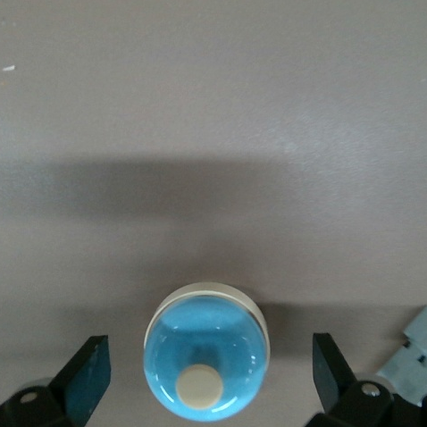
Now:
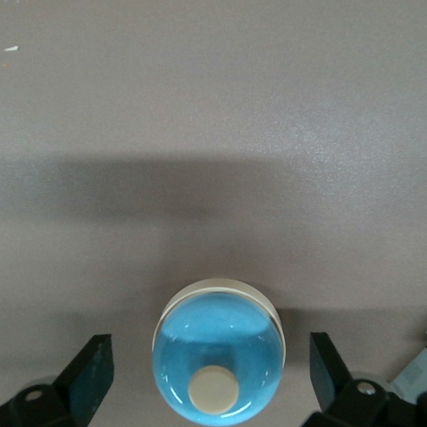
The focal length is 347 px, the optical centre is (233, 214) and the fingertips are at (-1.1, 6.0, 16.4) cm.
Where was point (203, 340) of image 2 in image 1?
[191, 341]
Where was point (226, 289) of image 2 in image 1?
[214, 292]
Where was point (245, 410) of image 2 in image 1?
[230, 406]
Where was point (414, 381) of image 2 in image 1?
[391, 378]
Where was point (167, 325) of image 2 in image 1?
[157, 327]
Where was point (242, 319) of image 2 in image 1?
[228, 321]
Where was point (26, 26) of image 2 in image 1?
[21, 43]
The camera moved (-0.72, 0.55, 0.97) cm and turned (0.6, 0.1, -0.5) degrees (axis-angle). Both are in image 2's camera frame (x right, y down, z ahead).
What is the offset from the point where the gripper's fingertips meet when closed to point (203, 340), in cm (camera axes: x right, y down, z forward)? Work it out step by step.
Same point in image 1: (191, 341)
Lens distortion: small
With the camera's turn undone = (191, 341) rotated by (-0.6, -0.1, 0.5) degrees = (189, 345)
Shift in x = 189 - 203 = -14 px
Pixels from centre = 189 - 233 = -44 px
Depth = (focal length * move right - pixels from centre * move ahead) / shift = (347 * (-0.72) - (-44) * 0.97) / (-14) = (-249.84 - (-42.68)) / (-14) = -207.16 / (-14) = 14.8 cm
Right of the camera = (x - centre x) * depth / focal length = (203 - 233) * 14.8 / 347 = -1.3 cm
Down from the camera = (y - centre y) * depth / focal length = (340 - 214) * 14.8 / 347 = 5.4 cm
From the fingertips = (right, down, depth) - fingertips = (-1.3, 5.4, 14.8) - (-1.1, 6.0, 16.4) = (-0.2, -0.6, -1.6) cm
Is that point where the fingertips would close? yes
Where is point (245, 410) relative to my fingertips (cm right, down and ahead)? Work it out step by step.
Same point in image 1: (230, 406)
Lens distortion: small
With the camera's turn undone = (230, 406) rotated by (-0.6, -0.1, 0.5) degrees = (228, 411)
Shift in x = 228 - 245 = -17 px
Pixels from centre = 228 - 233 = -5 px
Depth = (focal length * move right - pixels from centre * move ahead) / shift = (347 * (-0.72) - (-5) * 0.97) / (-17) = (-249.84 - (-4.85)) / (-17) = -244.99 / (-17) = 14.4 cm
Right of the camera = (x - centre x) * depth / focal length = (245 - 233) * 14.4 / 347 = 0.5 cm
Down from the camera = (y - centre y) * depth / focal length = (410 - 214) * 14.4 / 347 = 8.1 cm
From the fingertips = (right, down, depth) - fingertips = (0.5, 8.1, 14.4) - (-1.1, 6.0, 16.4) = (1.6, 2.1, -2.0) cm
Is that point where the fingertips would close? no
